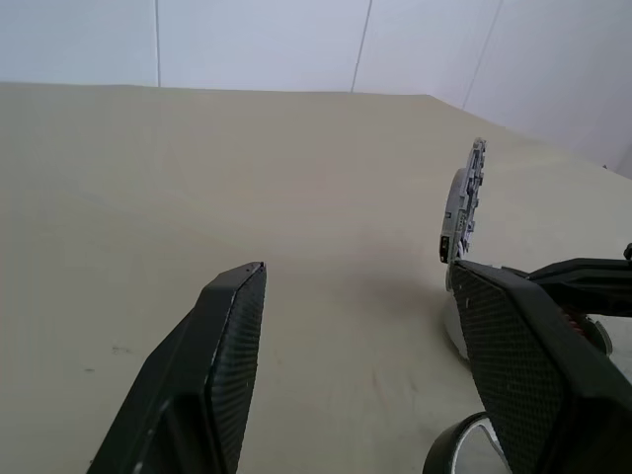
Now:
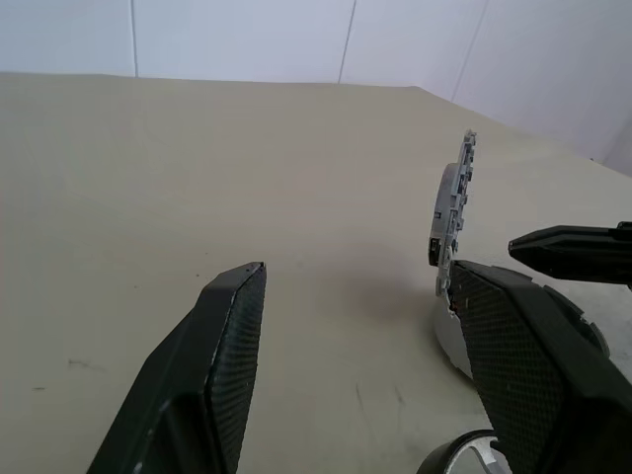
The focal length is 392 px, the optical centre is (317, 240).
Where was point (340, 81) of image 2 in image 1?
[353, 90]
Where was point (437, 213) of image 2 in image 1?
[448, 213]
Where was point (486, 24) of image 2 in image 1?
[496, 33]
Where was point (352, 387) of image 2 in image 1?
[367, 375]
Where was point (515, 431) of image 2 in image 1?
on the gripper
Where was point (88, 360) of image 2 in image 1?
[127, 346]
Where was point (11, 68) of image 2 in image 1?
[45, 80]
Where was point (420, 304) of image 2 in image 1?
[431, 301]
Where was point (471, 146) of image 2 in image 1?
[480, 152]
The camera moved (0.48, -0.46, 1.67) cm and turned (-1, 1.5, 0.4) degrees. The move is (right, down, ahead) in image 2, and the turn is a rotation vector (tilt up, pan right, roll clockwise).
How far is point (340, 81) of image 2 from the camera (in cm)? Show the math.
Same point in image 1: (353, 90)
Lens distortion: small
Without the rotation = (353, 90) rotated by (1, -1.5, -0.4) degrees = (342, 82)
Parallax in x = 342 - 340 = 2 px, too small to triangulate
Depth by eye ≈ 72.0 cm
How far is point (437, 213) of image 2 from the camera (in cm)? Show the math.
Same point in image 1: (448, 213)
Lens distortion: small
Without the rotation = (448, 213) rotated by (1, -1.5, -0.4) degrees = (437, 205)
Parallax in y = 205 - 213 = -8 px, too small to triangulate
Depth by eye ≈ 19.2 cm
